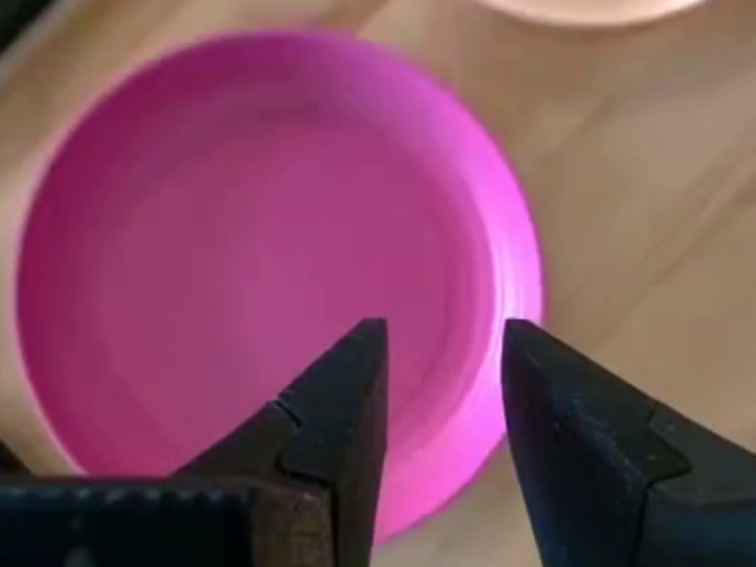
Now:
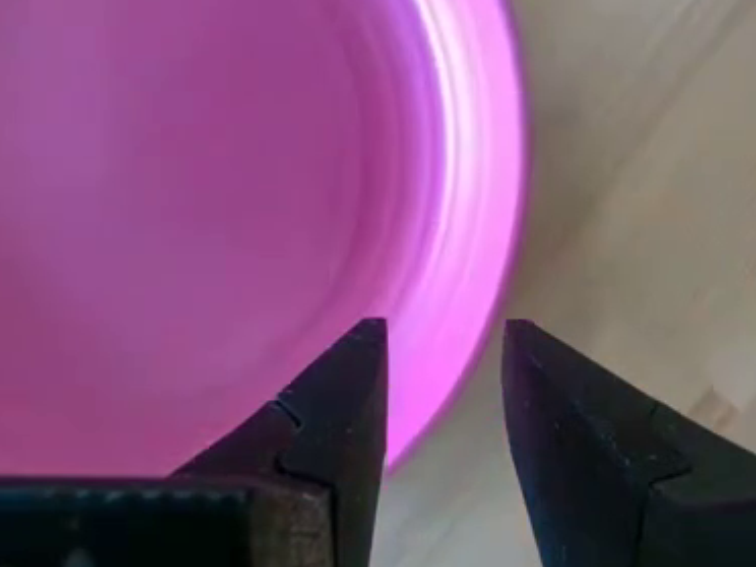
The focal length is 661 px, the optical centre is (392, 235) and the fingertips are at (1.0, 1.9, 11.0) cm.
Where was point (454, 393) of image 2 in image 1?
[488, 458]
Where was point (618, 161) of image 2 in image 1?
[615, 321]
